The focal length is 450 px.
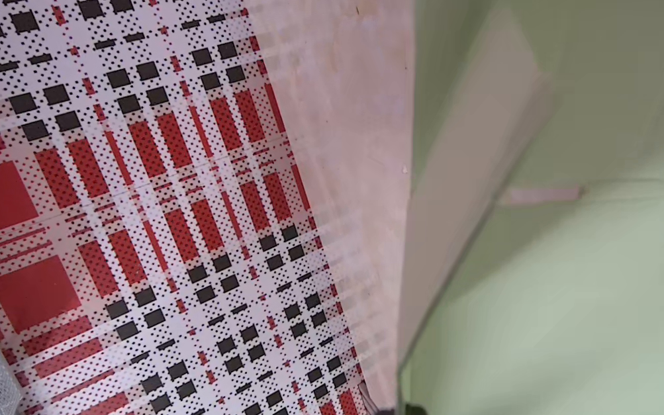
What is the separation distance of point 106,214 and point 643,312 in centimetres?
61.7

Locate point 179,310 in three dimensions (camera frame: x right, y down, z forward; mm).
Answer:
(-202, 130, 656)

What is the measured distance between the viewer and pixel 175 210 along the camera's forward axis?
0.635 m

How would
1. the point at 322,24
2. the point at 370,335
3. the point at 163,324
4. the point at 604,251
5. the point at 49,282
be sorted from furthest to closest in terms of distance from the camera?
the point at 163,324 → the point at 49,282 → the point at 370,335 → the point at 322,24 → the point at 604,251

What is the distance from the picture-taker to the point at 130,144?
606 millimetres

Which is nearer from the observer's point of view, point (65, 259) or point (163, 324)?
point (65, 259)

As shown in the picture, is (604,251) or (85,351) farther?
(85,351)

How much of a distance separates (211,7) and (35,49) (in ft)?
0.668

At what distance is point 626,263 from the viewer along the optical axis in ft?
0.340

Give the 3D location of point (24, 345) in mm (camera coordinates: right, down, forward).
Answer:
(-364, 154, 604)

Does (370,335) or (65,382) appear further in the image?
(65,382)

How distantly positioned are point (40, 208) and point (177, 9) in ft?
0.923

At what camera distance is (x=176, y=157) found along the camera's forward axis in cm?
62.5

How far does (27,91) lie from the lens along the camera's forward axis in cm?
56.4

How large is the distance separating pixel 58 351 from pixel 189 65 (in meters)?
0.374

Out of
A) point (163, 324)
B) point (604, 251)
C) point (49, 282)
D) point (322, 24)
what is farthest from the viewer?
point (163, 324)

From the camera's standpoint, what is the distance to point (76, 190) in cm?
59.5

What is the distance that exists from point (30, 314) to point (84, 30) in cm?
32.8

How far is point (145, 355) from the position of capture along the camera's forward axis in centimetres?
65.1

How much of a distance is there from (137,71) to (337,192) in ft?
1.023

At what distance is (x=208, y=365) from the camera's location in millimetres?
680

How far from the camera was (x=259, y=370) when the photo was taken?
70.6 centimetres

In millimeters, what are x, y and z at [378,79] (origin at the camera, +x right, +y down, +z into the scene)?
(33, -81, 293)
